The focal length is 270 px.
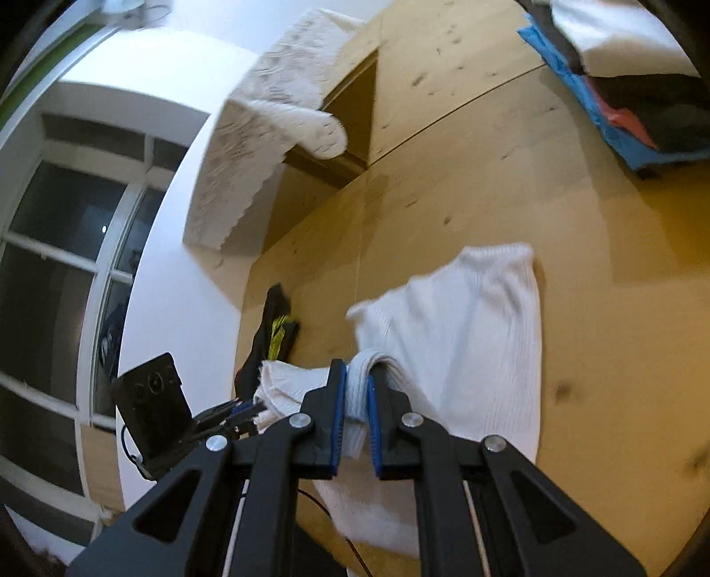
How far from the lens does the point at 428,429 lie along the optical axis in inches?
2.85

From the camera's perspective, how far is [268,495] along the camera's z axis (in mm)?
49

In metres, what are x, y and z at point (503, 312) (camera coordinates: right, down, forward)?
(0.128, 0.009, 0.204)

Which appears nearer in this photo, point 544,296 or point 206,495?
point 206,495

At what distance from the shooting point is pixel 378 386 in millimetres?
101

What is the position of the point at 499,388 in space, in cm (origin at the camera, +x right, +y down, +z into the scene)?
(11.9, 7.0, 18.9)

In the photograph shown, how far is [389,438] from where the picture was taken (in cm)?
7.3

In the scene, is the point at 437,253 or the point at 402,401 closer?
the point at 402,401

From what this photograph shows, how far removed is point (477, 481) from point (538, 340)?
0.166m

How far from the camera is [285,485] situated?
0.174 feet

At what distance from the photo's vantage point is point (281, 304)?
54.7 centimetres

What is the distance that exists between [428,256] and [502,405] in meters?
0.183

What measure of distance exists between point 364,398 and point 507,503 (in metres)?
0.072

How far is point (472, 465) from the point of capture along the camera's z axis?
0.062 meters

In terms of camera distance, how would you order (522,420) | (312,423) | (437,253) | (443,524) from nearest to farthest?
(443,524)
(312,423)
(522,420)
(437,253)

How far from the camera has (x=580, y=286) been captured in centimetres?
16.3

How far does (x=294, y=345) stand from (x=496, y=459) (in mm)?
455

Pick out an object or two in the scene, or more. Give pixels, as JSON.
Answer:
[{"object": "tall paned window", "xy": [58, 275]}, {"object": "lace cloth", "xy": [266, 129]}]
